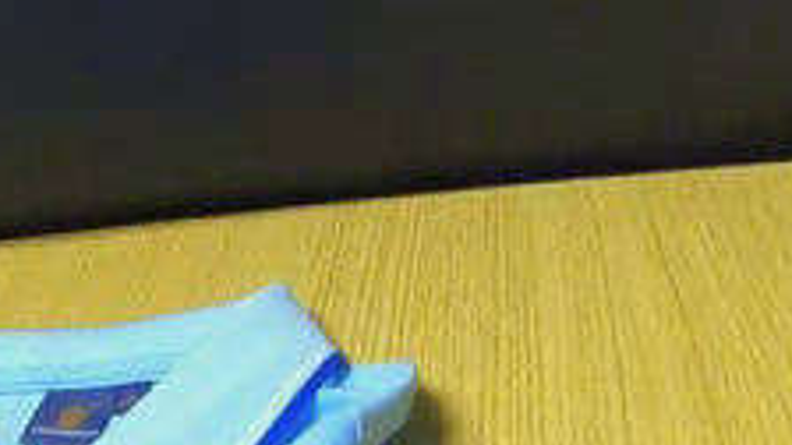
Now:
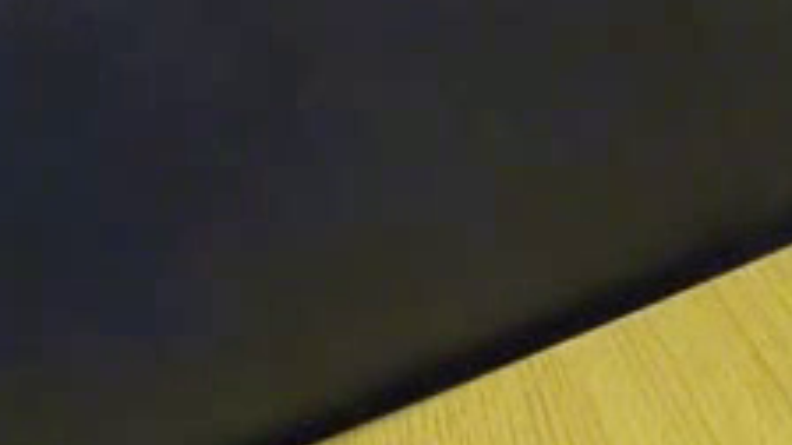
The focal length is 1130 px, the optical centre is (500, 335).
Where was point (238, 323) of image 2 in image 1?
[306, 104]
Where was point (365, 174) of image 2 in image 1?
[433, 28]
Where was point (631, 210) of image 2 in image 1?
[599, 108]
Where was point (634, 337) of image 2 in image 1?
[569, 192]
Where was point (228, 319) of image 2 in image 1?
[300, 99]
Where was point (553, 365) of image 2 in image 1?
[507, 195]
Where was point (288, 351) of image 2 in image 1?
[330, 134]
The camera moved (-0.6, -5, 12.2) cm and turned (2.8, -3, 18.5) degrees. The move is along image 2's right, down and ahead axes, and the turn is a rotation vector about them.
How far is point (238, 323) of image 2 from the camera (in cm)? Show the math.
Match in image 1: (306, 104)
Lens distortion: too large to triangulate
Depth ≈ 29.5 cm
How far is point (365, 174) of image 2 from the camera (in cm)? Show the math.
Match in image 1: (433, 28)
Lens distortion: too large to triangulate
Depth ≈ 27.8 cm
